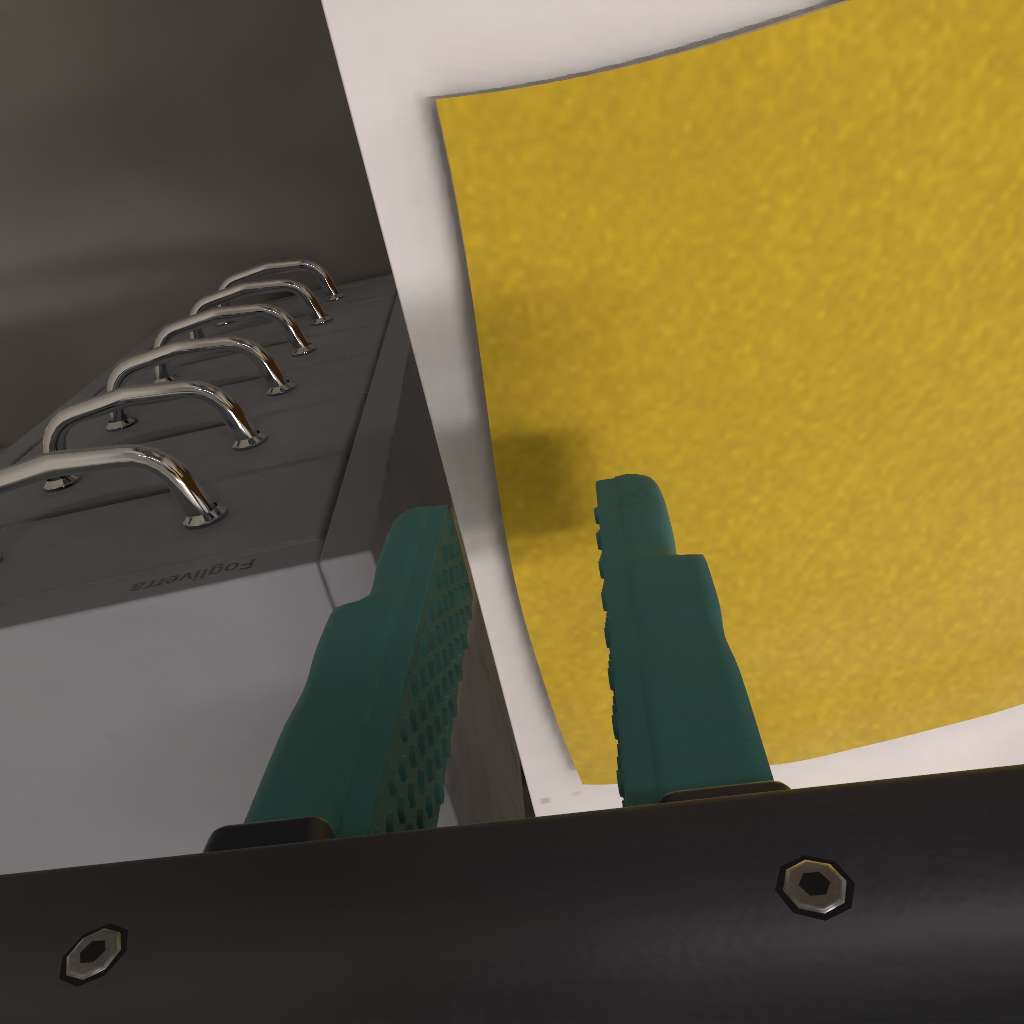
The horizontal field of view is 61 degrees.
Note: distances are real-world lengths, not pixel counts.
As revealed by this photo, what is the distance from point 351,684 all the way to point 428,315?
0.250 ft

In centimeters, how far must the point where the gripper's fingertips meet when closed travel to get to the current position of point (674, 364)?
4.2

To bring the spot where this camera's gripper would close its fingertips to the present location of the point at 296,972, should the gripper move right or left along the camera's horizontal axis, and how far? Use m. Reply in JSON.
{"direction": "left", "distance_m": 0.018}

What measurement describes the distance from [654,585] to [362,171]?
0.830m

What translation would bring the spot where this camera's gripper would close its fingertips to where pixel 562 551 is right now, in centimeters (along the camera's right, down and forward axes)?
(0.7, 0.3, 2.1)

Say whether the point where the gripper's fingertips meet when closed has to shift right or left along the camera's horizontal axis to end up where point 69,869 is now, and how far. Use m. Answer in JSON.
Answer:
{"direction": "left", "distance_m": 0.040}

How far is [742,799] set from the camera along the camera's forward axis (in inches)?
2.47

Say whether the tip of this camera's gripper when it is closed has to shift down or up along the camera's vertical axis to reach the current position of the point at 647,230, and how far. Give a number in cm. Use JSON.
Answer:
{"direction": "up", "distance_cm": 5.4}

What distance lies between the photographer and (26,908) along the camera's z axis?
0.219ft

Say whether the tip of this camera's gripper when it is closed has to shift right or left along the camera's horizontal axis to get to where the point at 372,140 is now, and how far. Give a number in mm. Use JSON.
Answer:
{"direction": "left", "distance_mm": 27}

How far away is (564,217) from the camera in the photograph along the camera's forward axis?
0.146 meters

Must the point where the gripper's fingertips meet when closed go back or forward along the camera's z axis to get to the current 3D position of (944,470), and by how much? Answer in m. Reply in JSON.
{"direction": "forward", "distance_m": 0.019}

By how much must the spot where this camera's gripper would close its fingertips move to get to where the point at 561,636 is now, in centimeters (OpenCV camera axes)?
(0.7, 2.1, 3.0)

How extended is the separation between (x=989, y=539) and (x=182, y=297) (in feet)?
2.848

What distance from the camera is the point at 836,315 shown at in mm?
157

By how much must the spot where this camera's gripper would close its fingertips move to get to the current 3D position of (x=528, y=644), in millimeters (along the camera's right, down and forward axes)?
(0, 24, 36)

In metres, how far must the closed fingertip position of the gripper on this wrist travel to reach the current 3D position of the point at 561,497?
0.019

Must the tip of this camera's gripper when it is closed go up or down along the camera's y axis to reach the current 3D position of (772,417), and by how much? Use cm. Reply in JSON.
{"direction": "up", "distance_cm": 2.3}

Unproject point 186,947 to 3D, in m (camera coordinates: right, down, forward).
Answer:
(-0.023, 0.031, 0.061)

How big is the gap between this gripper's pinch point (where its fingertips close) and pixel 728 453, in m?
0.045
